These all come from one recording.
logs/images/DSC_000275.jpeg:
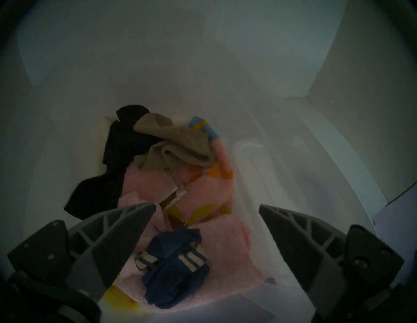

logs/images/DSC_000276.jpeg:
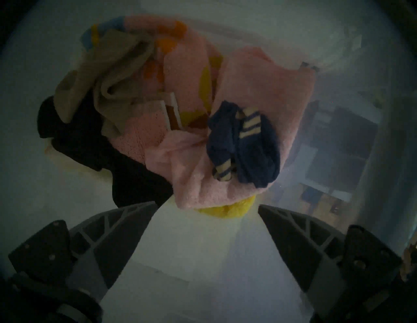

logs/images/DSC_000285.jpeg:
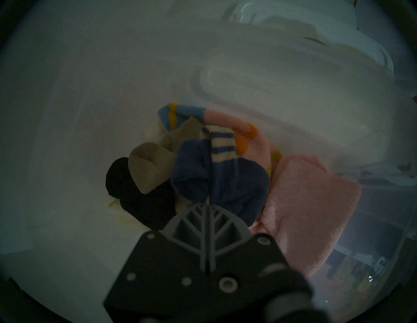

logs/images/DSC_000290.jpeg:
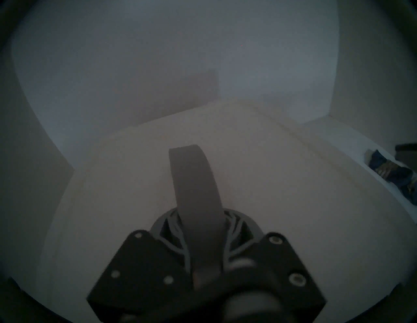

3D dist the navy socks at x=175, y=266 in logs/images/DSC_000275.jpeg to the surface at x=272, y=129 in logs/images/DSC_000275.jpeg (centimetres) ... 45.0
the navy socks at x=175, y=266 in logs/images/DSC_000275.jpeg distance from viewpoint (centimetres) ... 16.3
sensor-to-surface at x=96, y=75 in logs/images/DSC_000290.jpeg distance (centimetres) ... 32.4
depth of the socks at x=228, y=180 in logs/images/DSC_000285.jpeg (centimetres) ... 12.2
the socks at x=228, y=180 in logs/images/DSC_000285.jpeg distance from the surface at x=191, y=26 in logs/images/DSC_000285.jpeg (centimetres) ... 45.0
